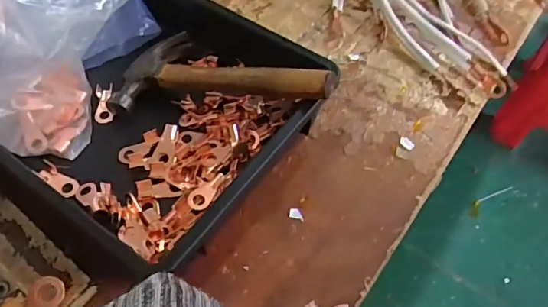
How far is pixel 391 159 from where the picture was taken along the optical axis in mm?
448

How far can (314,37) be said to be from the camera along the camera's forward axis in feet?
1.781

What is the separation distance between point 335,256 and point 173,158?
17.1 cm

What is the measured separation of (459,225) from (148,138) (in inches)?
37.39

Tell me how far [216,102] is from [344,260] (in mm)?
199

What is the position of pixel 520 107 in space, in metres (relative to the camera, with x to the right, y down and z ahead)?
(0.717, -0.135, 1.378)

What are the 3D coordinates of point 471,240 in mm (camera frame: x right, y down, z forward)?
(472, 210, 1133)

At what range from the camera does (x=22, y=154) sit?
0.431 m

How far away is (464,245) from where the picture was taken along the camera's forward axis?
112.1 cm

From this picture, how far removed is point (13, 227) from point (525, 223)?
1.078m

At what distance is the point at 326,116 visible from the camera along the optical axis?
48.1 centimetres

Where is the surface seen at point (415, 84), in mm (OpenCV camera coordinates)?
(152, -74, 506)

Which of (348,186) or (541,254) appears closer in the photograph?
(348,186)

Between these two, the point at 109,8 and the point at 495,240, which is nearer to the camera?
the point at 109,8

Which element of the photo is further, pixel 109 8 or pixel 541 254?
pixel 541 254

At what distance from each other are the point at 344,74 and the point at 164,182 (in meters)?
0.224

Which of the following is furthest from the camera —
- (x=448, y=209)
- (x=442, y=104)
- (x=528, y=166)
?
(x=528, y=166)

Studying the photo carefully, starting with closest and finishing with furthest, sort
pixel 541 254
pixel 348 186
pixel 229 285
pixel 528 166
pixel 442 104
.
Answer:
pixel 229 285
pixel 348 186
pixel 442 104
pixel 541 254
pixel 528 166

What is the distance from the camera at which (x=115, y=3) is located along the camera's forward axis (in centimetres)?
47.8

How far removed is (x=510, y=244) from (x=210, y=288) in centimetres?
91.9

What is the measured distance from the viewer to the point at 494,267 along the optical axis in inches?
41.91

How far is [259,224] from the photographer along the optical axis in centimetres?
41.4

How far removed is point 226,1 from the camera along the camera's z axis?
57.2 centimetres
